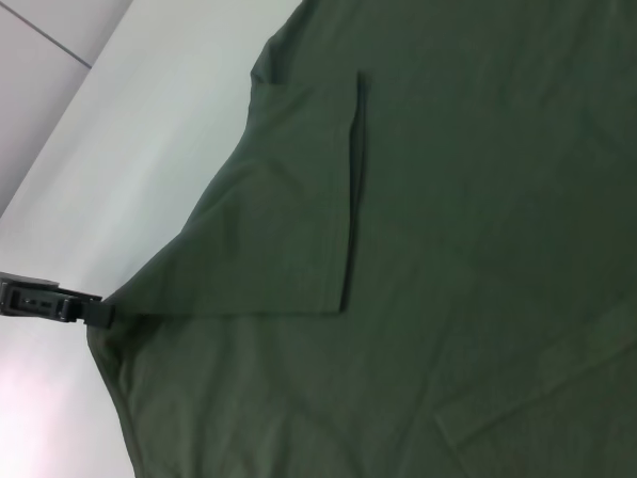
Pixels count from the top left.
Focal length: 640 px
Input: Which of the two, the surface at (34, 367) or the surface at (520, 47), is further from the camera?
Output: surface at (34, 367)
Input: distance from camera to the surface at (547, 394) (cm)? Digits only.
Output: 30.1
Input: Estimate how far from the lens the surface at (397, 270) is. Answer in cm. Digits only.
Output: 38.5
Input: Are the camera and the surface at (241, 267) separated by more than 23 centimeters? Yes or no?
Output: Yes.
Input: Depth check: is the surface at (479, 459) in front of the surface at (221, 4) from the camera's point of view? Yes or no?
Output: Yes.
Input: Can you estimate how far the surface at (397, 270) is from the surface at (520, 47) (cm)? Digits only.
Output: 15.6
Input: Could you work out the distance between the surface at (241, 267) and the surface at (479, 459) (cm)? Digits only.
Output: 22.2
